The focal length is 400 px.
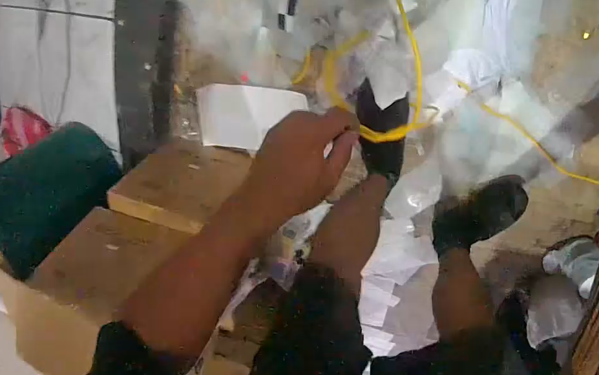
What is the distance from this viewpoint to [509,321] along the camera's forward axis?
0.984 metres

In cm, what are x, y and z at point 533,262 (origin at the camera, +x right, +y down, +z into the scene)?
(64.7, 23.2, 97.5)

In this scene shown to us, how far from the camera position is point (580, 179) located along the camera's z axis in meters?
0.843

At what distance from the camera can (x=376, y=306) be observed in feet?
4.348

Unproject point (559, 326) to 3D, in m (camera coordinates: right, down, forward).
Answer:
(0.671, 0.404, 0.865)

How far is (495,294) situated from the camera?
1.040 metres

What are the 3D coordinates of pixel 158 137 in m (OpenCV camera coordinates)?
(-0.410, -0.129, 1.088)

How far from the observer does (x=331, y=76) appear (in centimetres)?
86.4

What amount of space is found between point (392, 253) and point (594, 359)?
0.766 m

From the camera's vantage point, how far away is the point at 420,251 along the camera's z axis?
108.7 cm

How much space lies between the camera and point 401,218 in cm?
109.0

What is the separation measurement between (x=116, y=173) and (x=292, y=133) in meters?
1.025

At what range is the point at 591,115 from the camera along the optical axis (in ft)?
2.498

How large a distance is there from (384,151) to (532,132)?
1.211 feet

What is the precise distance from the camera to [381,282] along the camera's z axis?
124.1 cm

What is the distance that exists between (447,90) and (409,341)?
0.934 m

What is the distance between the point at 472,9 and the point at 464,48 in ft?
0.293

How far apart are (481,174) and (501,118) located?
0.162m

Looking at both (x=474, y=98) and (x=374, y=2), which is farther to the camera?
(x=474, y=98)
